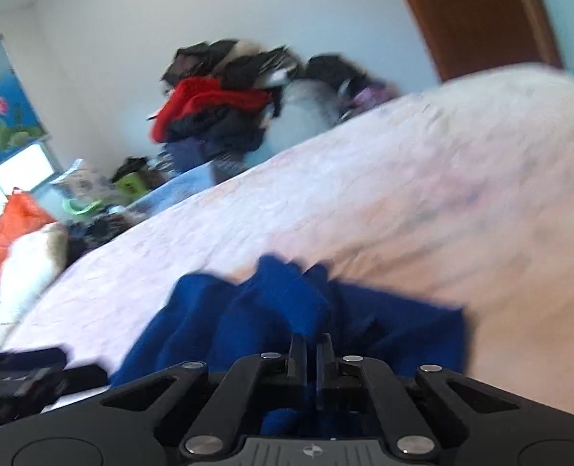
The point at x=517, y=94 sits three hundred ninety-one millimetres from the camera.
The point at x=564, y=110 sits two hundred ninety-nine millimetres from the camera.
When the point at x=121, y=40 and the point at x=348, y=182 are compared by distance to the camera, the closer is the point at x=348, y=182.
